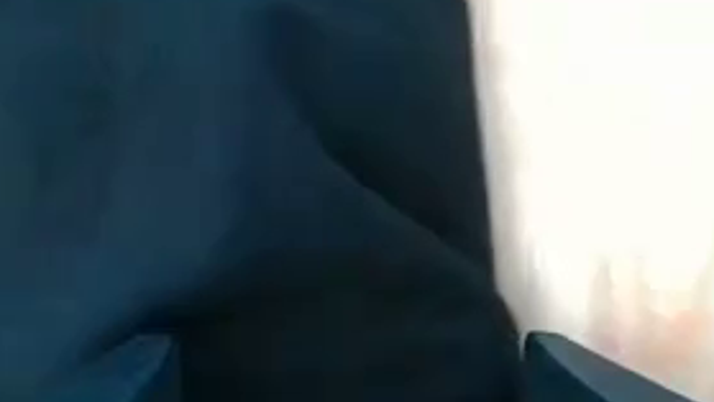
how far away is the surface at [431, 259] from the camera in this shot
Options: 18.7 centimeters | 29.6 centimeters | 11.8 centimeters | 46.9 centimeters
11.8 centimeters

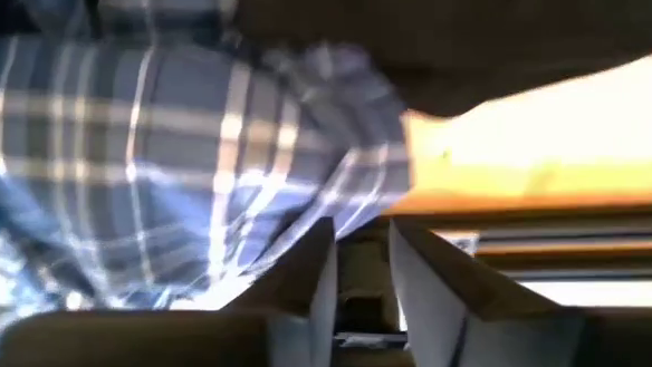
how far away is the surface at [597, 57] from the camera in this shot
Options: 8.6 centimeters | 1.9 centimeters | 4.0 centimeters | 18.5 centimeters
18.5 centimeters

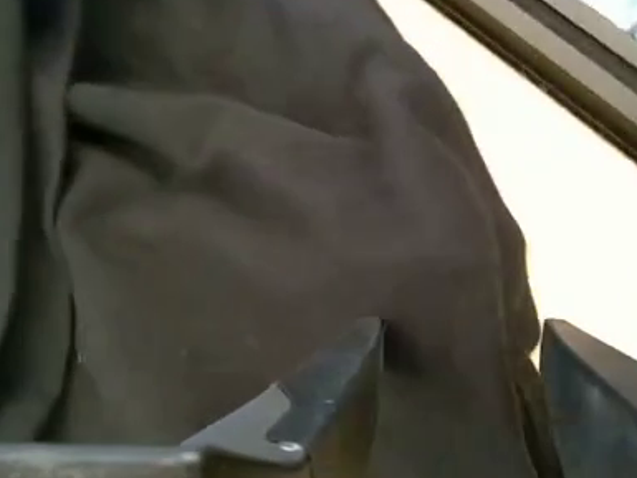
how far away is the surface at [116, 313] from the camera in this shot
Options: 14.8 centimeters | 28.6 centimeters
14.8 centimeters

